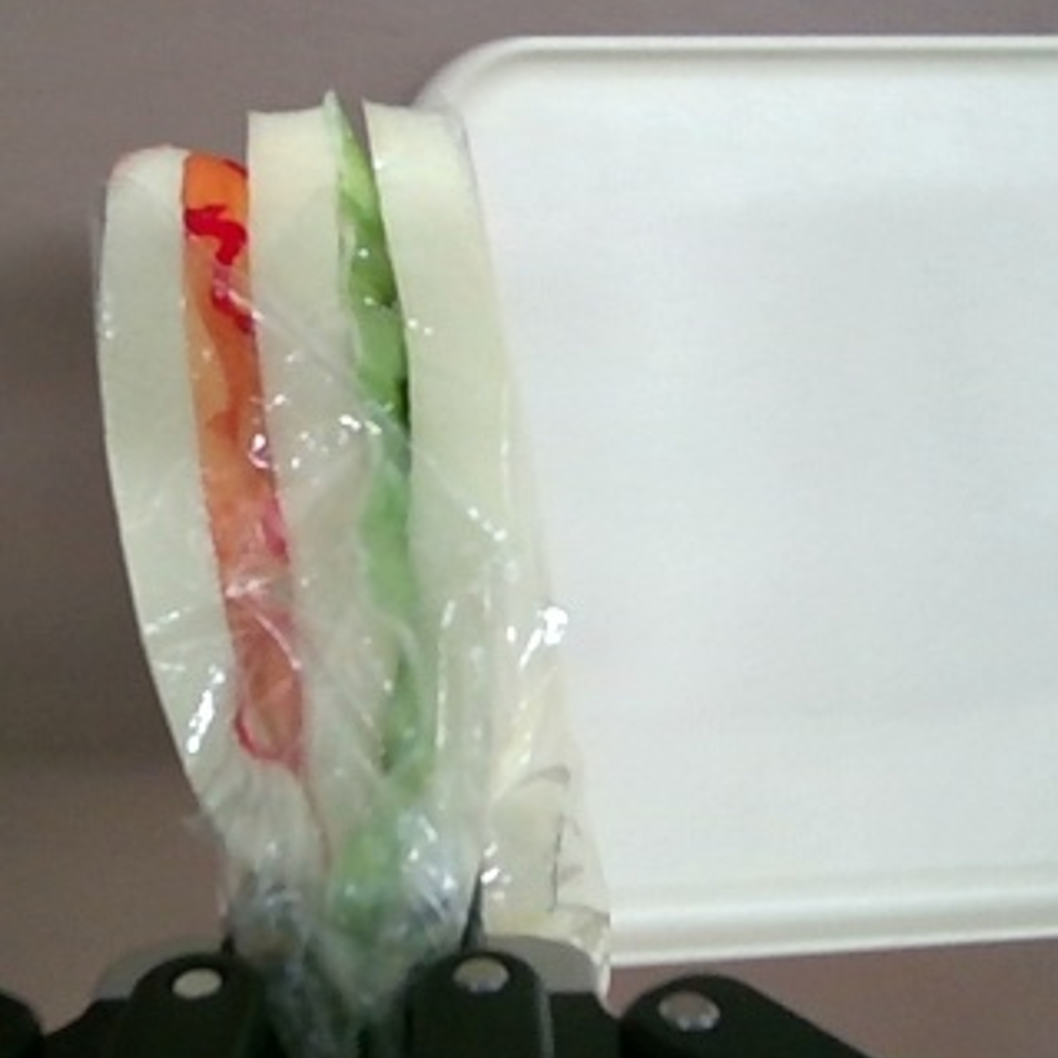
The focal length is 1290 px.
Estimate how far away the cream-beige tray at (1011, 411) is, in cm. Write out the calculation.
Real size ≈ 27.0 cm
Endpoints: (1009, 41), (1015, 937)
Size in the image = √((1015 − 1009)² + (937 − 41)²) = 896 px
Distance from the camera = focal length × real size / size in the image = 1290 × 27.0 / 896 = 38.9 cm
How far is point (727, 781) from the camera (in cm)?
38.1
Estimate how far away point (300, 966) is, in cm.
12.5
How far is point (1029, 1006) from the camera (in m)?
0.41
